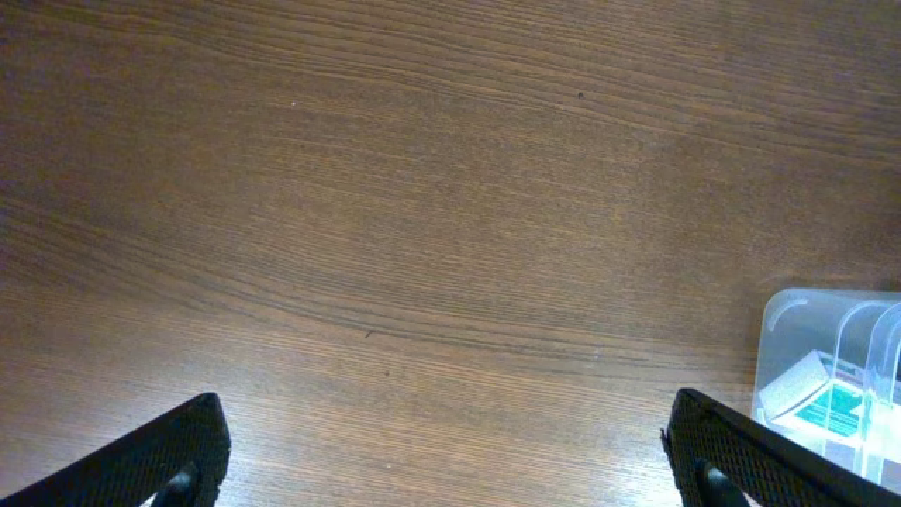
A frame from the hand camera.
forward distance from the fingertips along the gripper's pointing direction to the container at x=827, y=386 = 0.139 metres
the container lateral displacement from the jaws = 0.225 metres to the right
